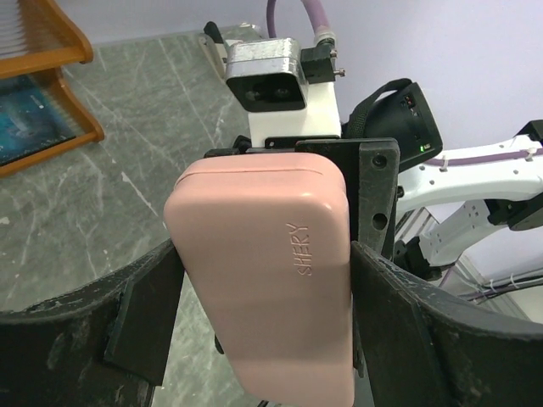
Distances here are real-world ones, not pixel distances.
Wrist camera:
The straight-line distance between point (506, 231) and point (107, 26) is 104 cm.
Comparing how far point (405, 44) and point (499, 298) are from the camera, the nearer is point (405, 44).
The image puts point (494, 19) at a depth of 67 cm.
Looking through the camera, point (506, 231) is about 85 cm away.
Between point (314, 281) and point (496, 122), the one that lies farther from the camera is point (496, 122).
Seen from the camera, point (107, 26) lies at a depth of 66 cm.
